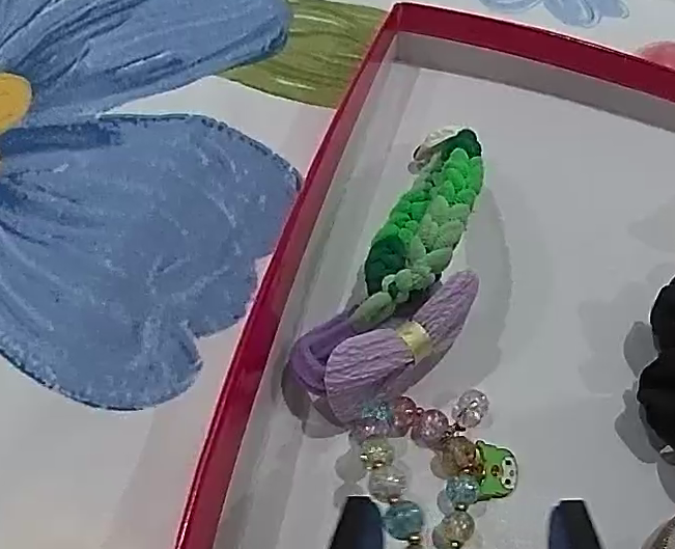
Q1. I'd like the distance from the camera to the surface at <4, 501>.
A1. 129 millimetres

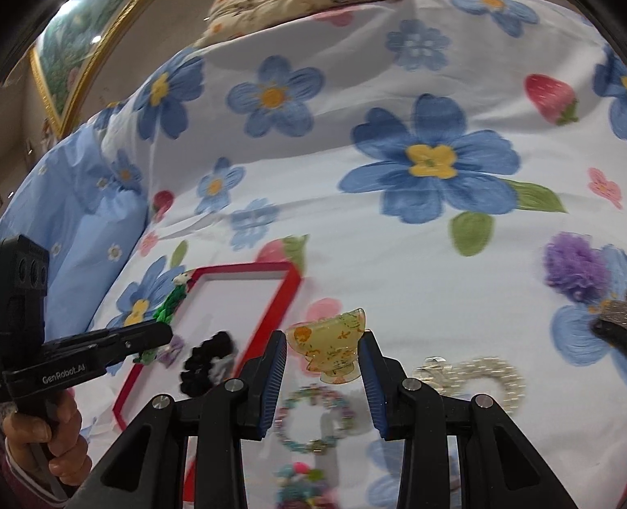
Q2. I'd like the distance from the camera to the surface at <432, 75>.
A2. 302 millimetres

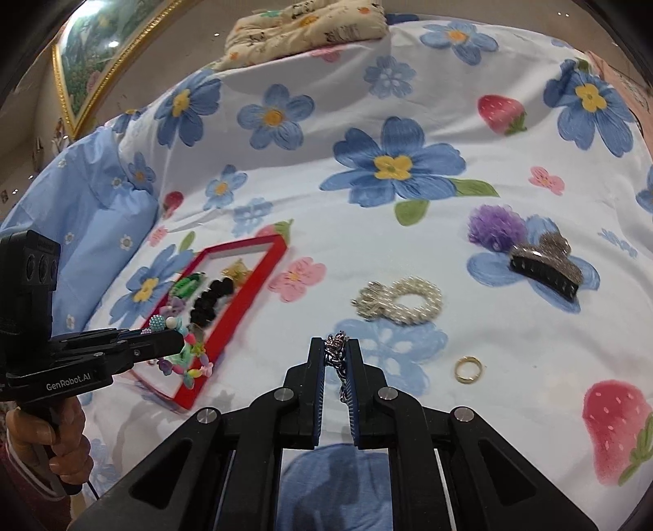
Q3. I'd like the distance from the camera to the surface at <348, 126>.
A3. 469 millimetres

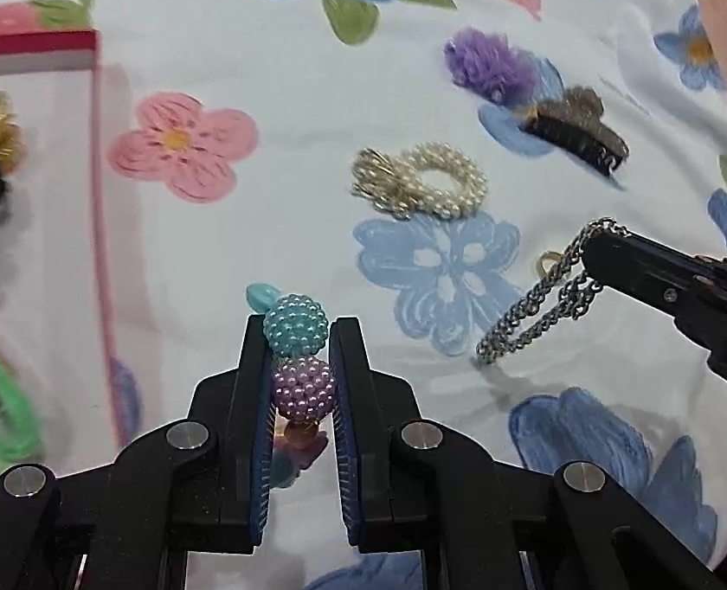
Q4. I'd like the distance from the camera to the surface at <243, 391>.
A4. 94 millimetres

